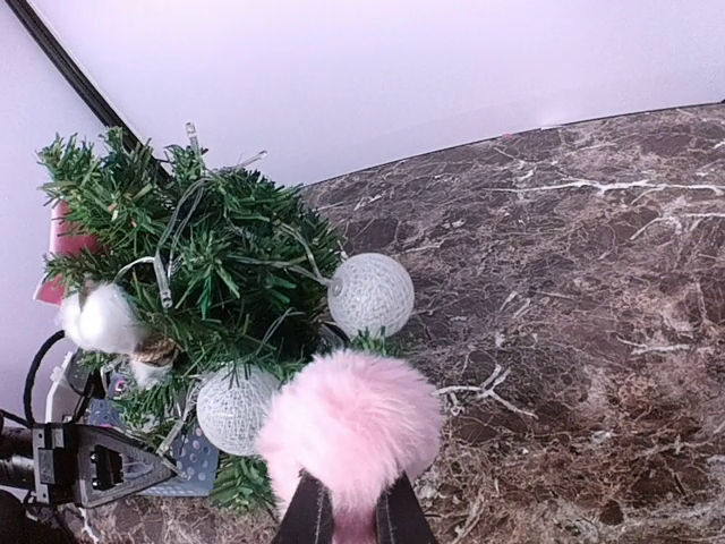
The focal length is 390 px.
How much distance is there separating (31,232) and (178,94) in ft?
1.325

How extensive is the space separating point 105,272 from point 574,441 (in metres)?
0.302

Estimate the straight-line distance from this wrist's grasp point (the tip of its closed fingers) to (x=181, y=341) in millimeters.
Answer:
103

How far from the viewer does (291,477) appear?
0.077 metres

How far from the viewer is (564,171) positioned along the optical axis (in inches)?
15.41

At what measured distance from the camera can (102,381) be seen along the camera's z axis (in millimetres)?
267

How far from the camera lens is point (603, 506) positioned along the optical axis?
0.181 meters

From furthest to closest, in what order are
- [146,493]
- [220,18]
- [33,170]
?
[33,170], [220,18], [146,493]

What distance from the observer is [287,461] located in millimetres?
78

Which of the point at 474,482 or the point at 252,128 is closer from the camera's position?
the point at 474,482

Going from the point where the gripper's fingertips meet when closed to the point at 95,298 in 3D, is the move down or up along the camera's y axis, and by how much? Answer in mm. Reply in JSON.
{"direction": "up", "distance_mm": 40}

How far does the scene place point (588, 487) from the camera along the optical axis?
0.637 feet

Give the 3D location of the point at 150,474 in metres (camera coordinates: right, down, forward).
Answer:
(-0.153, 0.152, 0.239)

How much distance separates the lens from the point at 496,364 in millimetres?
294

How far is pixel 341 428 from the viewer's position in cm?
7.8

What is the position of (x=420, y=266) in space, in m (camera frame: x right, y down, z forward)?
(0.074, -0.006, 0.414)

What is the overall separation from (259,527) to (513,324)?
0.288 meters

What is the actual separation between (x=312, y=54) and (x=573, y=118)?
15.69 inches

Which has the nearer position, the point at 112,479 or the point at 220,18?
the point at 112,479

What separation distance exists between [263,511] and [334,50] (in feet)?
1.920

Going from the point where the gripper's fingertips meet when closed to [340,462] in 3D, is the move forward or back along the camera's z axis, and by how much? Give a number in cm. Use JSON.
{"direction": "back", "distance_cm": 2.0}

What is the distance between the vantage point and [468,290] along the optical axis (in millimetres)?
359

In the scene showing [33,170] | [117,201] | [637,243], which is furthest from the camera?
[33,170]

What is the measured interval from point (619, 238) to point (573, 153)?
15.4cm

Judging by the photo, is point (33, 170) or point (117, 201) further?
point (33, 170)

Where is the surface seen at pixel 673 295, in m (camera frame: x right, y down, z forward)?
(0.260, 0.018, 0.239)

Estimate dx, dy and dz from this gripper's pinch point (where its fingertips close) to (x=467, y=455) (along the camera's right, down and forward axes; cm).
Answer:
(8.5, 8.2, 16.3)
